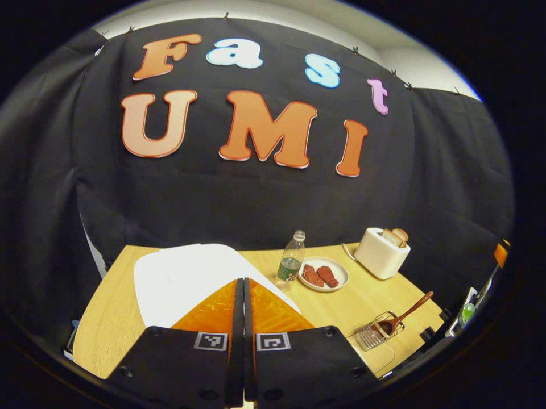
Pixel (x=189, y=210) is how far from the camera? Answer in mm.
628 mm
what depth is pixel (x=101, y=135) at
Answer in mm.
461 mm
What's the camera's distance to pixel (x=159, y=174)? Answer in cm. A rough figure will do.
55 cm
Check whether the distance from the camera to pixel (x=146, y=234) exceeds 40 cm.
yes
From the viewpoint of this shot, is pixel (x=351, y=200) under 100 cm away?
yes
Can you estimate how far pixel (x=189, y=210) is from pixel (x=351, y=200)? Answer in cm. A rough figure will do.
72 cm
